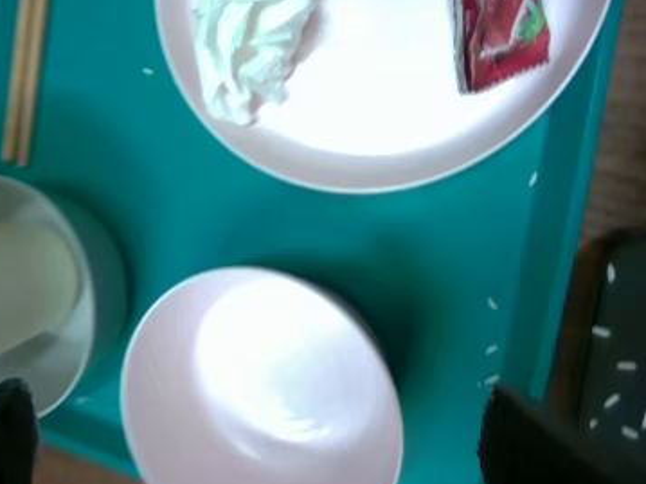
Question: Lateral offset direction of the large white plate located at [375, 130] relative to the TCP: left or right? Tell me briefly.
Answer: It's right for the large white plate located at [375, 130].

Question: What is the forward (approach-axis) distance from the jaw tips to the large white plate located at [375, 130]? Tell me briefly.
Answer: 6.7 inches.

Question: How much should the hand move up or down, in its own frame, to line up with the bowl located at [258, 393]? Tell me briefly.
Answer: Move 4.9 inches down.

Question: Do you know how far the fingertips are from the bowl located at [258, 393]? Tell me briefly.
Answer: That's about 7.4 inches.

